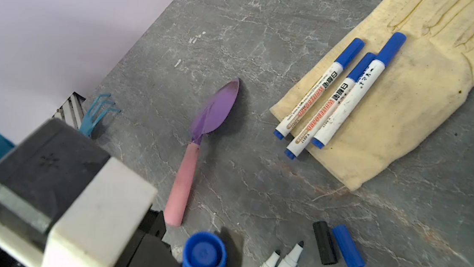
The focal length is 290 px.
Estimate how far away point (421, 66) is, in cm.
27.8
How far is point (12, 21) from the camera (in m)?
0.565
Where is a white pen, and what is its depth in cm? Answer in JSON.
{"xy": [396, 41], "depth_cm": 29.2}
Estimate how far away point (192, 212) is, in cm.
36.6
